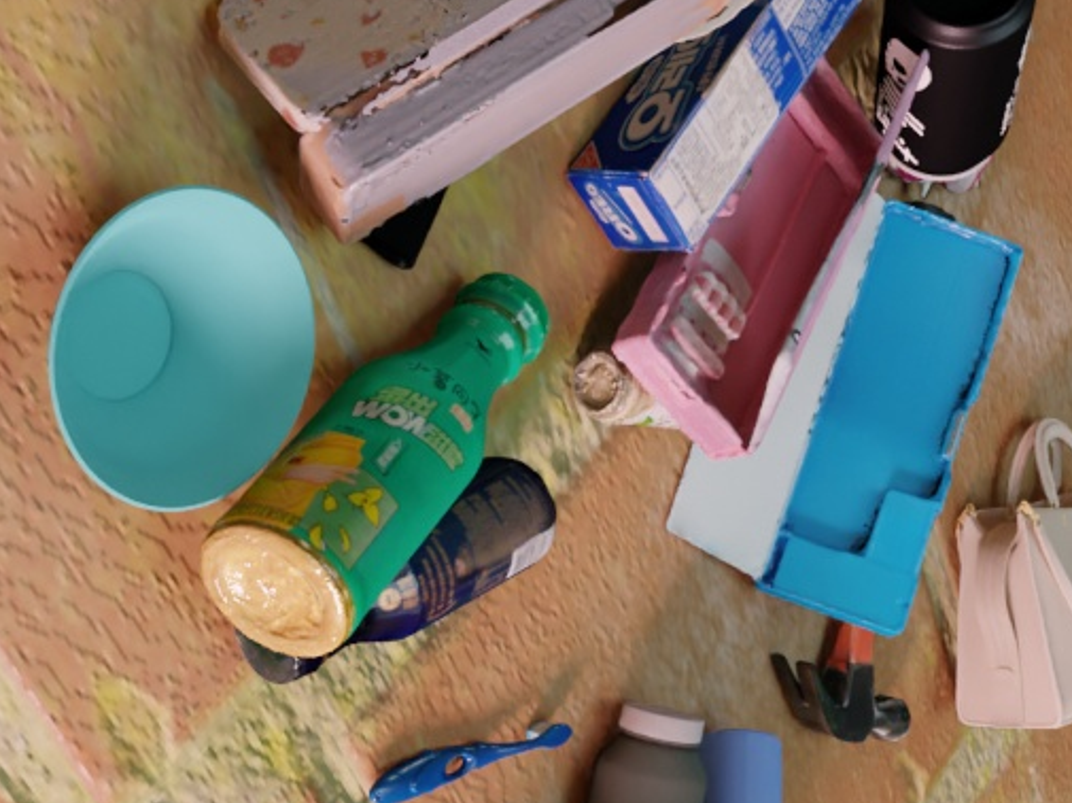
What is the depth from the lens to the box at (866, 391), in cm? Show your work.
Opposite edges: (906, 201), (775, 598)
True size across the view ≈ 24.0 cm
Apparent size = √((906 - 775)² + (598 - 201)²) = 418 px
Focal length ≈ 1950 px
Depth = focal length · true size / apparent size = 1950 · 24.0 / 418 = 112.0 cm
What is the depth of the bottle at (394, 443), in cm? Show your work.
Opposite edges: (522, 278), (245, 638)
True size across the view ≈ 19.1 cm
Apparent size = √((522 - 245)² + (638 - 278)²) = 454 px
Depth = focal length · true size / apparent size = 1950 · 19.1 / 454 = 82.0 cm
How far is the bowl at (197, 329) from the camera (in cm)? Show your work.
Opposite edges: (181, 186), (181, 513)
True size across the view ≈ 12.3 cm
Apparent size = 513 - 186 = 327 px
Depth = focal length · true size / apparent size = 1950 · 12.3 / 327 = 73.3 cm
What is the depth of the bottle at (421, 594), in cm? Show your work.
Opposite edges: (271, 681), (545, 482)
True size across the view ≈ 14.8 cm
Apparent size = √((545 - 271)² + (681 - 482)²) = 339 px
Depth = focal length · true size / apparent size = 1950 · 14.8 / 339 = 85.1 cm
